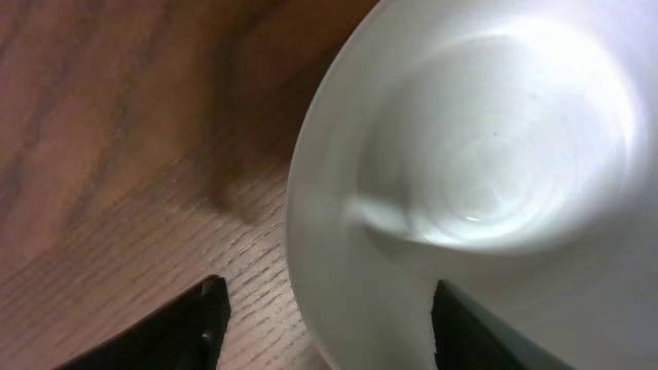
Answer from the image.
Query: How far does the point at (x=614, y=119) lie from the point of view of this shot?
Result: 10.3 centimeters.
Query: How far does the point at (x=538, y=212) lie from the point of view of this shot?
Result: 11.3 centimeters.
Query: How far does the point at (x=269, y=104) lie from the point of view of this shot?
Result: 10.6 centimeters.
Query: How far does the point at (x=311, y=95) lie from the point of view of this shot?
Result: 10.4 centimeters.
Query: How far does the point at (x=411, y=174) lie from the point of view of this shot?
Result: 10.9 centimeters.
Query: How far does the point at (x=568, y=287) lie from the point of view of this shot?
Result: 11.8 centimeters.
